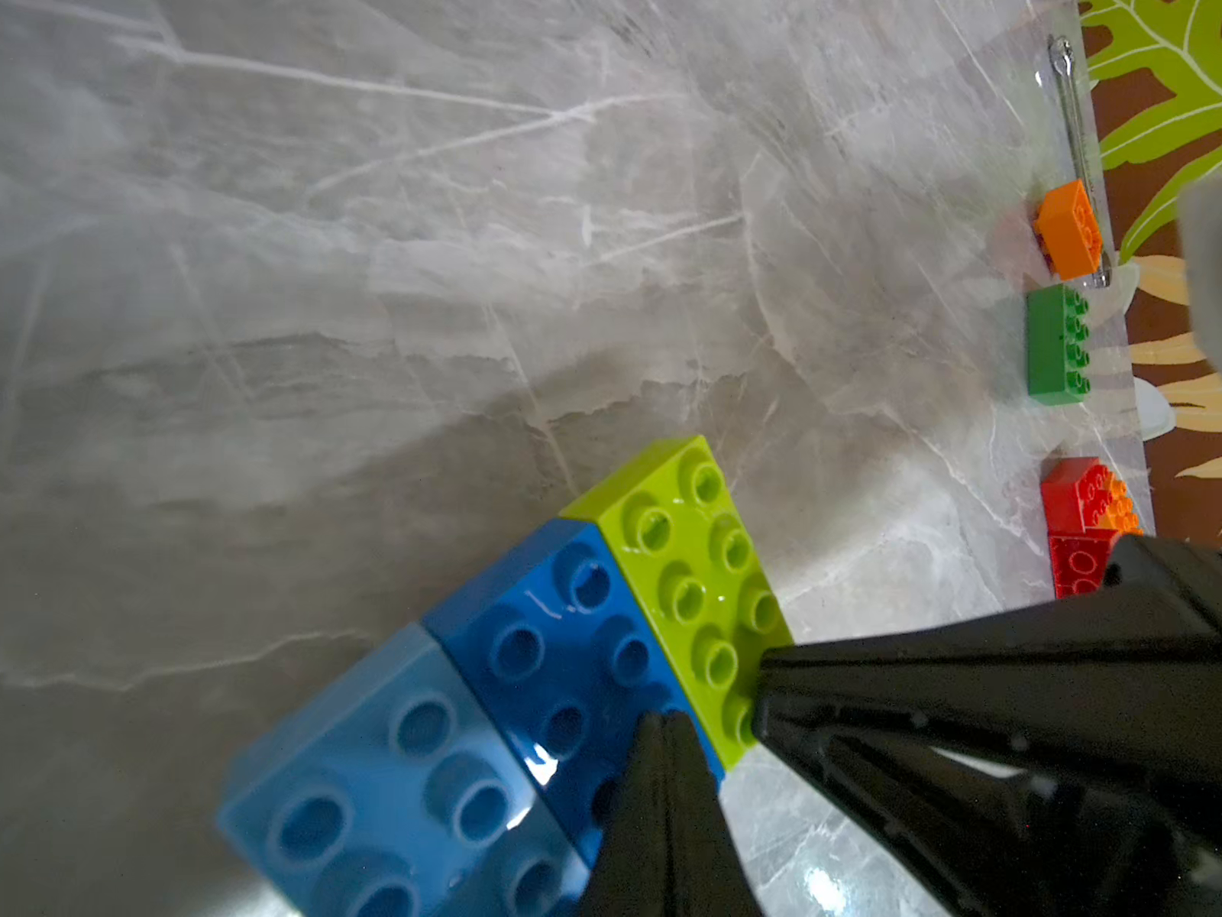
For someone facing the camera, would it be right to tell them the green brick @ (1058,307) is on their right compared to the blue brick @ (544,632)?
No
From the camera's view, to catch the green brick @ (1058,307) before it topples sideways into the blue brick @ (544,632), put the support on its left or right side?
Left
